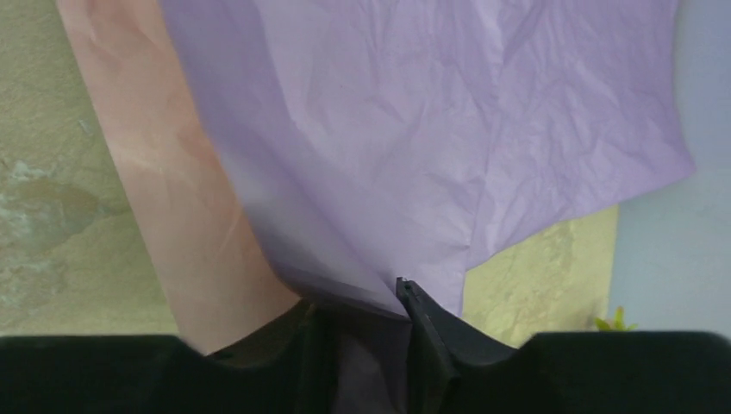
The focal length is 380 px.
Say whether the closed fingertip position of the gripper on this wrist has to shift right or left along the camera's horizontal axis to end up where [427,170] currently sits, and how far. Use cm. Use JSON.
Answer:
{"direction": "right", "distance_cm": 3.5}

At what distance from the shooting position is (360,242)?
8.06 inches

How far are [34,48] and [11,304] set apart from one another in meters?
0.09

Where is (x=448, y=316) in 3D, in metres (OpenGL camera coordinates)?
(0.020, -0.028, -0.100)

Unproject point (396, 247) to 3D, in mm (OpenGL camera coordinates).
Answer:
(14, -21, -222)

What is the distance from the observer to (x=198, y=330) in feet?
0.53

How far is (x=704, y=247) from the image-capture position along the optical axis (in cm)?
42.0

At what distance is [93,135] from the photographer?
131mm

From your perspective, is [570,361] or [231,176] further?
[231,176]

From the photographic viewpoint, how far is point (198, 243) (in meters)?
0.15

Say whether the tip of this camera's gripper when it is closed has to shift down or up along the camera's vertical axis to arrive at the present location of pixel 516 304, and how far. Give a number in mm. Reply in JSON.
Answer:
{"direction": "down", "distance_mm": 55}

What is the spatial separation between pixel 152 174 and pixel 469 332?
127mm

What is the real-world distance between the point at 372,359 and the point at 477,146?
173 mm

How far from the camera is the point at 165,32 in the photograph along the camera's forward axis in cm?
13.5

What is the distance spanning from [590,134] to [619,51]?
0.09 m

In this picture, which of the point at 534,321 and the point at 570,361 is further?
the point at 534,321

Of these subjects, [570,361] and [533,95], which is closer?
[570,361]

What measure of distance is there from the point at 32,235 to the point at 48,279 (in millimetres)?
16

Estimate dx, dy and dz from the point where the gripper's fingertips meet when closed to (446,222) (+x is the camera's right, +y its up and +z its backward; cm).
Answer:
(5.0, 1.9, -9.4)

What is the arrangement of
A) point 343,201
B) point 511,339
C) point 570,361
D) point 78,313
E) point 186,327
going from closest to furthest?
point 570,361 → point 78,313 → point 186,327 → point 343,201 → point 511,339

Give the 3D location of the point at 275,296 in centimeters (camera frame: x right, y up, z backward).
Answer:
(-4.6, -4.0, -17.8)

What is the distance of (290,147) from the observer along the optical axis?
0.17 metres

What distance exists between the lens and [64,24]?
121 millimetres

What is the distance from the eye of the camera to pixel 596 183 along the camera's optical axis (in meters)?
0.35

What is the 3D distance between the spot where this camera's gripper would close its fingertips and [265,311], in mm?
60

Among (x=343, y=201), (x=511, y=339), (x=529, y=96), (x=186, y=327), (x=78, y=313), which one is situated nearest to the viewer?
(x=78, y=313)

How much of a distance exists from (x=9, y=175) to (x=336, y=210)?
0.405 ft
